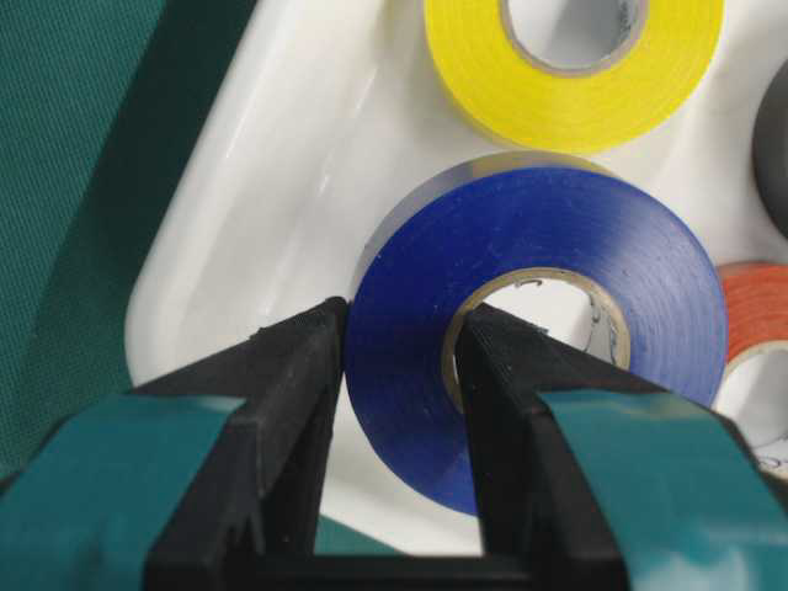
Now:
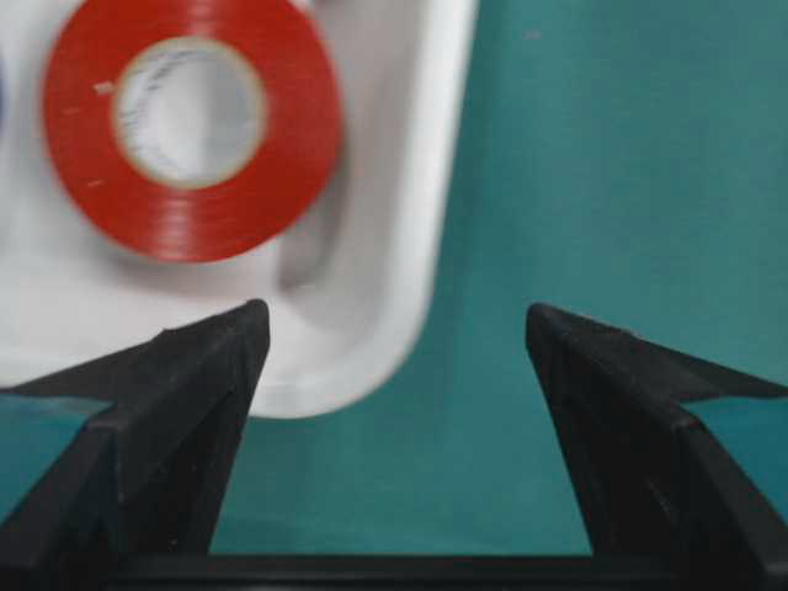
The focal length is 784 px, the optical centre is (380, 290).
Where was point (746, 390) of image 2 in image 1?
on the gripper
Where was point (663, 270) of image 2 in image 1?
out of view
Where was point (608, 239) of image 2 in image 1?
out of view
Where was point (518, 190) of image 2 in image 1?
out of view
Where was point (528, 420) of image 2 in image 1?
out of view
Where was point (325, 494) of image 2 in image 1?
out of view
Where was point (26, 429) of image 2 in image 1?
on the gripper
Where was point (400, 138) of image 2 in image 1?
out of view
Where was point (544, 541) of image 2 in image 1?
out of view
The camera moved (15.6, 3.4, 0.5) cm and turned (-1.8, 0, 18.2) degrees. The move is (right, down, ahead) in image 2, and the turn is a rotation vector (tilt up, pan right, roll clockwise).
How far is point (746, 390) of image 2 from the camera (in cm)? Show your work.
In image 1: it moves with the camera, so can't triangulate
Estimated depth ~ 10.3 cm
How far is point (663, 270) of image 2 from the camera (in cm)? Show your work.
In image 1: out of view, so can't triangulate
Estimated depth ~ 21.9 cm
